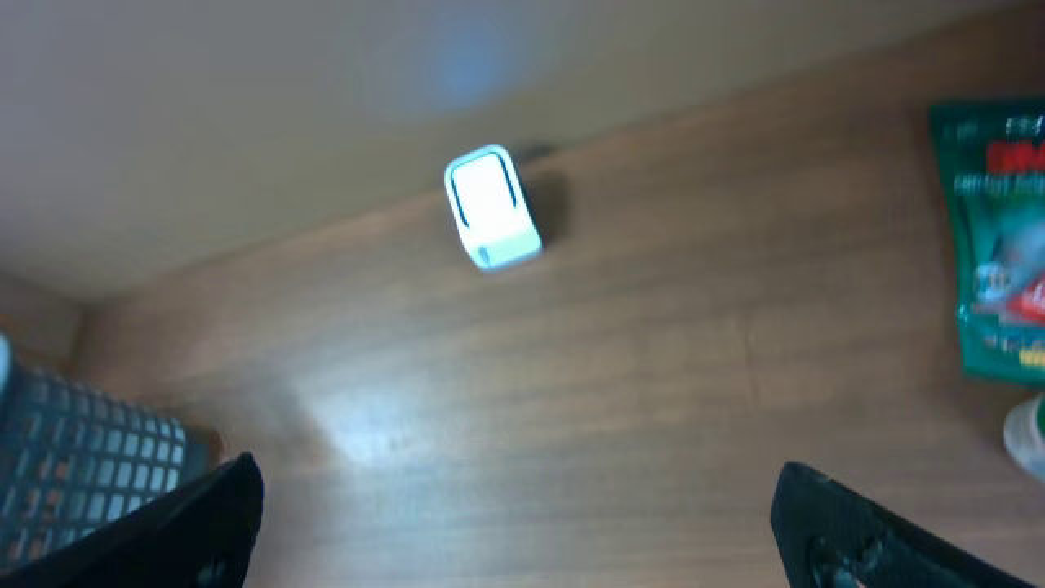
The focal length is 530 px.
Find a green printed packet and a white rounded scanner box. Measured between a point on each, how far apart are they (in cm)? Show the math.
Green printed packet: at (988, 133), depth ≈ 52.6 cm
White rounded scanner box: at (484, 190), depth ≈ 64.9 cm
Offset in the image plane ≈ 51.4 cm
Depth offset = 64.9 − 52.6 = 12.3 cm
Total distance = √(offset in the image plane² + depth offset²) = √(51.4² + 12.3²) = 52.9 cm
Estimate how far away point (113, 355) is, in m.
0.902
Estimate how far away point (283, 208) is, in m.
0.797
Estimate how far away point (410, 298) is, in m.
0.720
